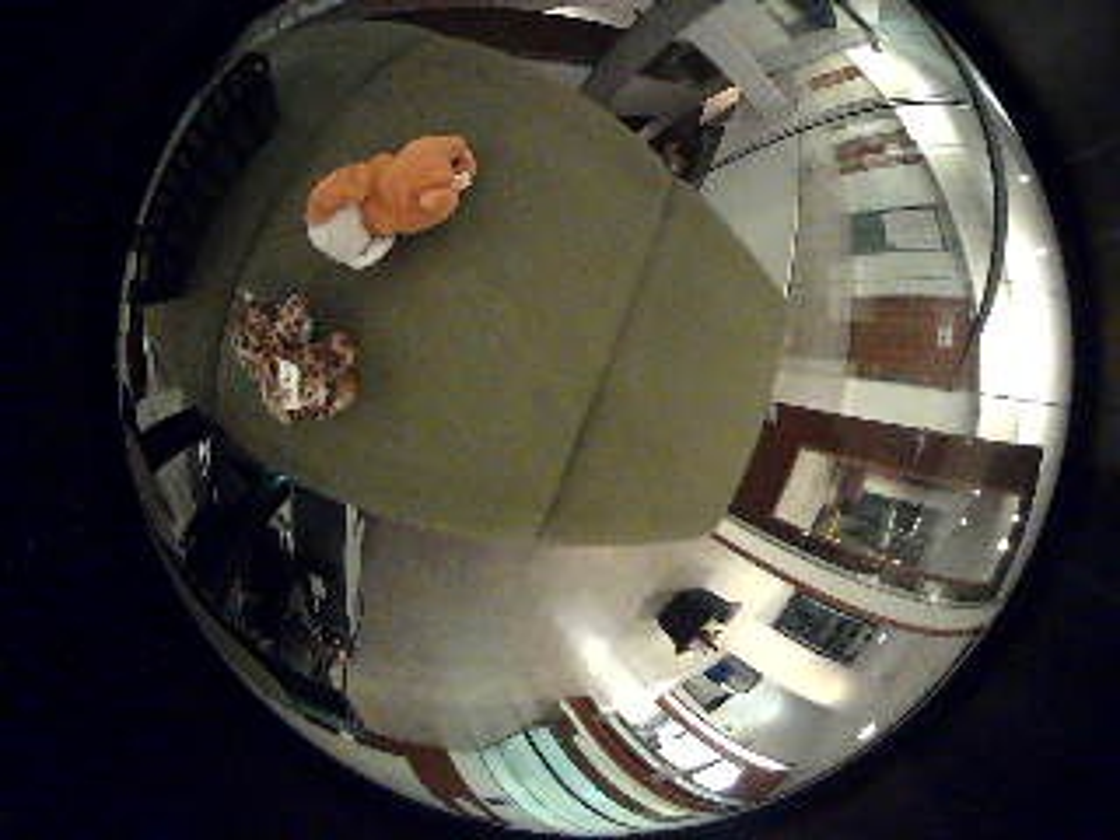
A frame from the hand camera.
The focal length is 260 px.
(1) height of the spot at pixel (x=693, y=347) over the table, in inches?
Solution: 0.0 inches
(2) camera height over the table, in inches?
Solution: 13.2 inches
